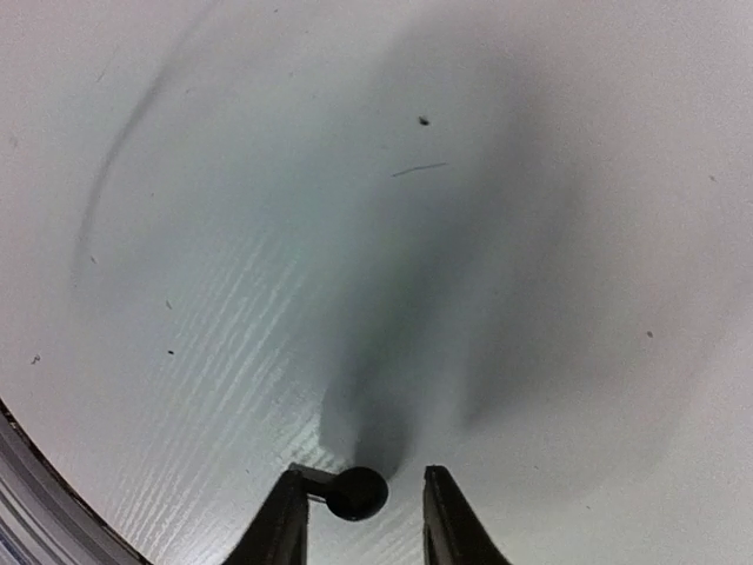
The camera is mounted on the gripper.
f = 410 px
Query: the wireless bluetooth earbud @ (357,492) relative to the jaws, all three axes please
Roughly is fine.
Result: Looks like 0cm to the left, 1cm down and 1cm forward.
